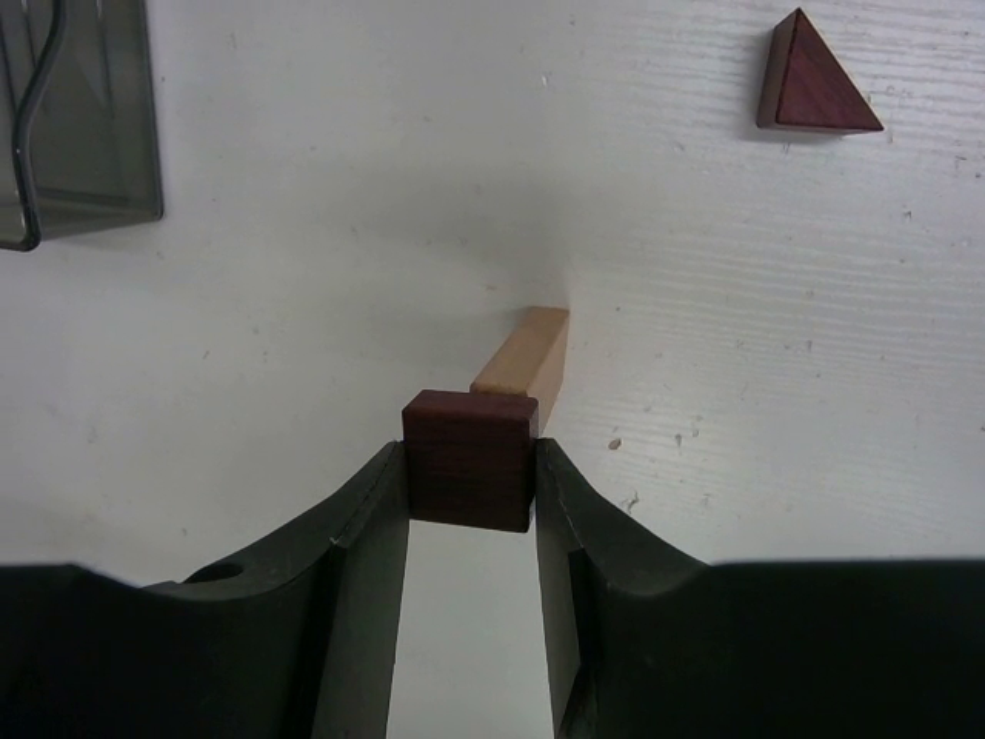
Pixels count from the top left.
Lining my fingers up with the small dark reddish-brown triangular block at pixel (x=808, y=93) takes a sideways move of 9.2 centimeters right.
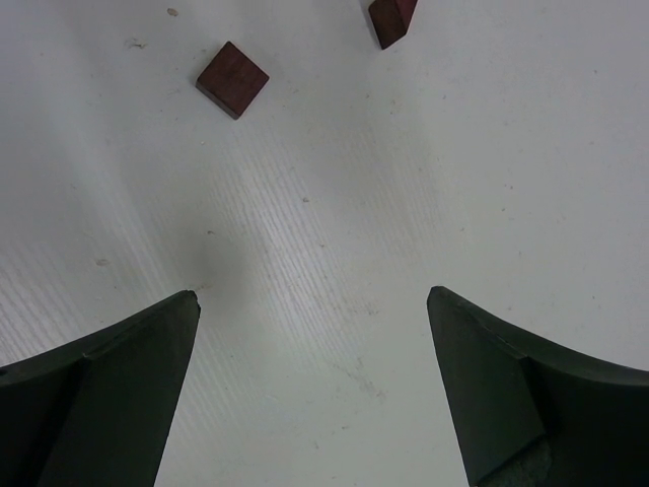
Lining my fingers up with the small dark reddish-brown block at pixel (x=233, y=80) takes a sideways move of 4.6 centimeters left.
